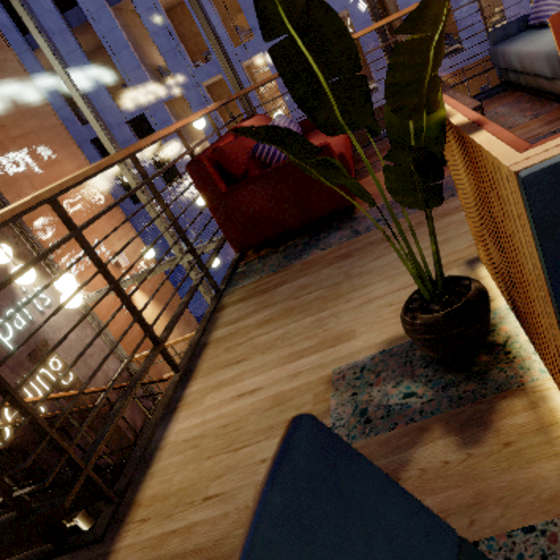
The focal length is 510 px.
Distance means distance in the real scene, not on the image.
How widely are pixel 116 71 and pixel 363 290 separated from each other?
31.6 meters

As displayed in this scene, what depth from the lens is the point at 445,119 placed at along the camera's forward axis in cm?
157

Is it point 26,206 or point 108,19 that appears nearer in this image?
point 26,206

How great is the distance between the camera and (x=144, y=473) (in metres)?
2.20

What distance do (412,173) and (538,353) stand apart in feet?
2.38

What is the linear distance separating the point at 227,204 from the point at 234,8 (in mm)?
28136

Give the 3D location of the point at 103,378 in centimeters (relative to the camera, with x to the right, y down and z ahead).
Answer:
(-276, 164, 861)

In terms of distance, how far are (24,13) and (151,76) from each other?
18168 mm

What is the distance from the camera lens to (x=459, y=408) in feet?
5.19

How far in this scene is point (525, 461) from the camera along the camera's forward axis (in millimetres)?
1282

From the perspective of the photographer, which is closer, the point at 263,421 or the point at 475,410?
the point at 475,410

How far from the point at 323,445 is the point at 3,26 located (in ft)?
91.7

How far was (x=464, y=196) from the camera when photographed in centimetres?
198

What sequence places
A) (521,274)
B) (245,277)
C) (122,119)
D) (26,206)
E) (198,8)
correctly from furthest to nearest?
1. (122,119)
2. (198,8)
3. (245,277)
4. (26,206)
5. (521,274)

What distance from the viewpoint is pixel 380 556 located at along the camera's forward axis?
46 centimetres

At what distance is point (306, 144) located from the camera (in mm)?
1465

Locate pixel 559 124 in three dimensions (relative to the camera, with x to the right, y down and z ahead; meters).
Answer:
(2.07, -1.14, 3.54)

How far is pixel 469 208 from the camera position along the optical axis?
1.97 metres

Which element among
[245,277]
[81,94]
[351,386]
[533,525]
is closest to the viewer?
[533,525]

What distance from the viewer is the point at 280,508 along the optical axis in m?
0.42

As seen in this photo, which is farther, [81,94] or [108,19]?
[108,19]

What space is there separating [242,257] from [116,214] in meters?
7.30

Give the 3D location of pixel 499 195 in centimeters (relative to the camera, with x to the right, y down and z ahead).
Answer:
(54, -21, 119)
